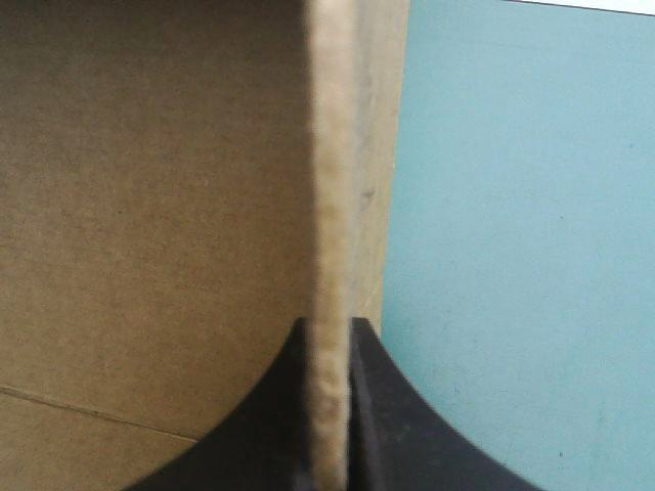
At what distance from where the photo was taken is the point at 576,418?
0.347 metres

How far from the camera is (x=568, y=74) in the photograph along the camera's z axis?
44.2 cm

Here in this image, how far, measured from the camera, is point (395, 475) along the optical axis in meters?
0.062

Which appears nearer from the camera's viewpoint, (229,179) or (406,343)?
(229,179)

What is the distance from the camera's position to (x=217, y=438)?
0.071 m

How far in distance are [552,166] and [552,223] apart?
0.164ft

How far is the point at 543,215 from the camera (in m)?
0.400

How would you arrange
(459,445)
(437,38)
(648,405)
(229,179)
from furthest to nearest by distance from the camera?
(437,38), (648,405), (229,179), (459,445)

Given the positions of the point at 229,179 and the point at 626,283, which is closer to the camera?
the point at 229,179

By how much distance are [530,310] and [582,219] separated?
8.4cm

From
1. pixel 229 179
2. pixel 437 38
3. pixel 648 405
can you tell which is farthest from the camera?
pixel 437 38

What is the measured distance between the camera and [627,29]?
1.466 feet

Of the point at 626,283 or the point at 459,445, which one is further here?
the point at 626,283

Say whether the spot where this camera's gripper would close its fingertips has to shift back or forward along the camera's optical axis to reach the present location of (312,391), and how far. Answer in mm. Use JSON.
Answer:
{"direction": "back", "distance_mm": 35}

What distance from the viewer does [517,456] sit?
13.56 inches

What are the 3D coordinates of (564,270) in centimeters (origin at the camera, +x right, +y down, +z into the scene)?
(17.9, 3.7, 38.3)

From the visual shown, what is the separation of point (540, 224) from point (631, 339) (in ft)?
0.332

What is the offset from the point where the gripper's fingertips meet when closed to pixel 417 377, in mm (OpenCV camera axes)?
(65, 82, 250)

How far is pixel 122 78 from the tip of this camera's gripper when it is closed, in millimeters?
130

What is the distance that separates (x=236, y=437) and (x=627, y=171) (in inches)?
16.55

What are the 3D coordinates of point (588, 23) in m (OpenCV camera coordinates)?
(0.235, -0.178, 0.457)

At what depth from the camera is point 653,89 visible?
1.387 feet

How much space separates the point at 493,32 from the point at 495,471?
475 millimetres

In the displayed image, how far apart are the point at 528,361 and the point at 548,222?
0.357 ft

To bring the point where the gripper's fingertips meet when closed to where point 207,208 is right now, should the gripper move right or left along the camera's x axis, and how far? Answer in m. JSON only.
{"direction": "left", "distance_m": 0.046}

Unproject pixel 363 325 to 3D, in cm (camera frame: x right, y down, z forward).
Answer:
(0.8, 2.4, 11.4)

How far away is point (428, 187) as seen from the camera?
0.425m
